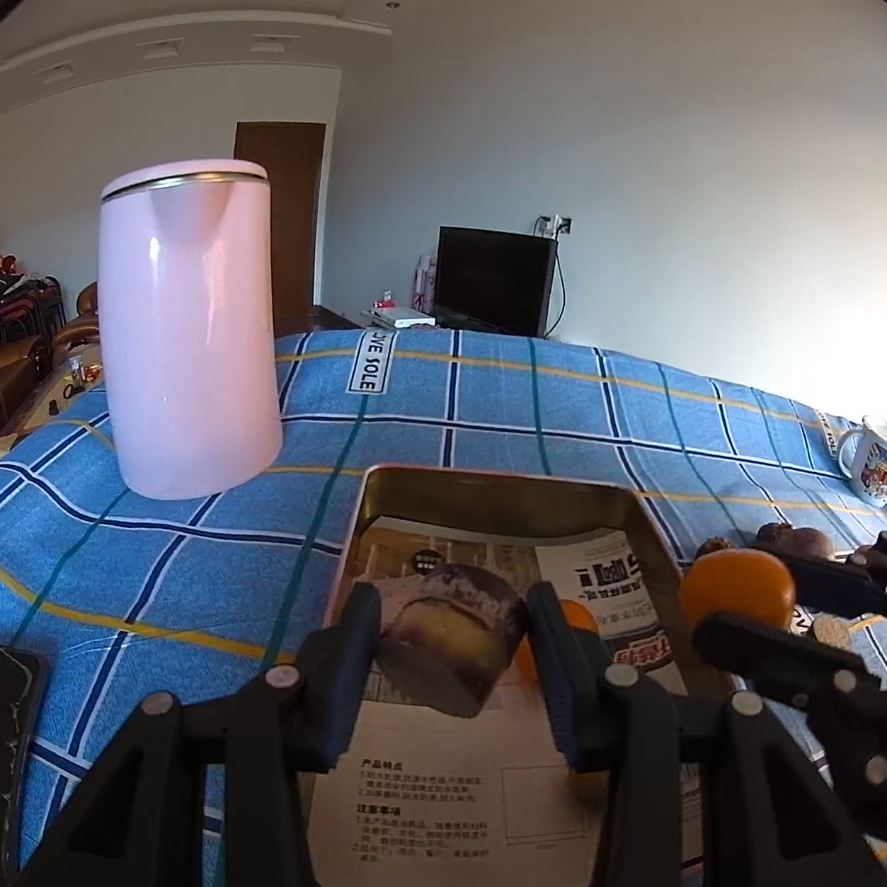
[request] Can you estimate how wide the dark halved fruit actually is?
[reply] About 29 millimeters
[request] How much distance separates the camera from the dark halved fruit?
[reply] About 93 millimeters
